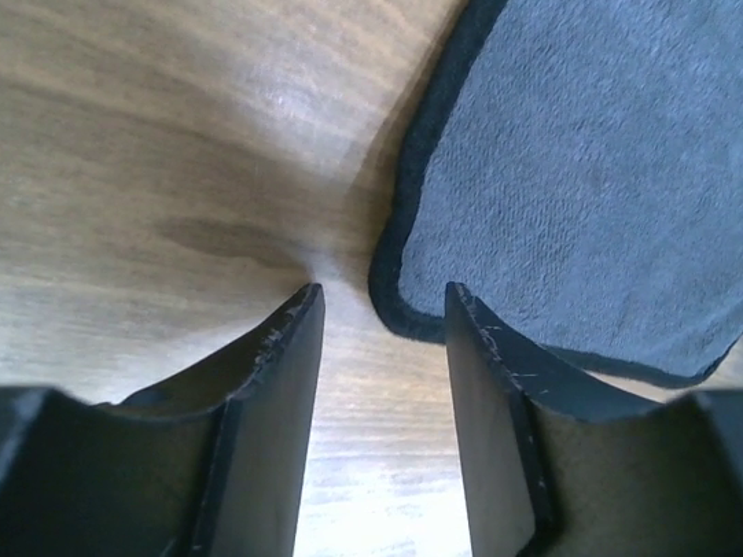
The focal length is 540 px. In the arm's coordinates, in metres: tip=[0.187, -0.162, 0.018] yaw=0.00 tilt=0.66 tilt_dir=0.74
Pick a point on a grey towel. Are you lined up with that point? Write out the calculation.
Grey towel: at (620, 183)
Spot straight below the gripper: (360, 267)
Gap right in the image ≈ 0.112 m
Gap up in the image ≈ 0.003 m
Image right, in the arm's axes = (cos(yaw), sin(yaw)) = (cos(0.00), sin(0.00)) = (1.000, 0.000)
Image up, in the arm's axes = (-sin(yaw), cos(yaw)) = (0.000, 1.000)
Move = gap right × image right + gap up × image up = 0.112 × (1.000, 0.000) + 0.003 × (0.000, 1.000) = (0.112, 0.003) m
Goal = tip + move = (0.187, -0.162) + (0.112, 0.003) = (0.299, -0.159) m
Distance to move = √(0.112² + 0.003²) = 0.112 m
Lined up (within 0.02 m)? 0.112 ≥ 0.02, so no
